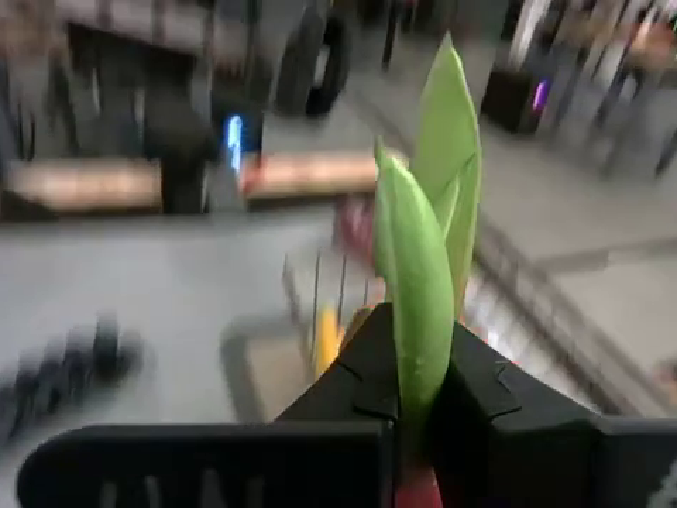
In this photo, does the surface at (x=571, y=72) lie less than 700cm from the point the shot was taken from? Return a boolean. true
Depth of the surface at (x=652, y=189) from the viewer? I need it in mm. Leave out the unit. 2934
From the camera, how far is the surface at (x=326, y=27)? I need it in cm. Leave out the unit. 21
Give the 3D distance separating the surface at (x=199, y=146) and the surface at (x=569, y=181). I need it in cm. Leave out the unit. 289
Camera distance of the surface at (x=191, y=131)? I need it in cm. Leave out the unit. 55
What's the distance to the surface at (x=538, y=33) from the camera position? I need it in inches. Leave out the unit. 132
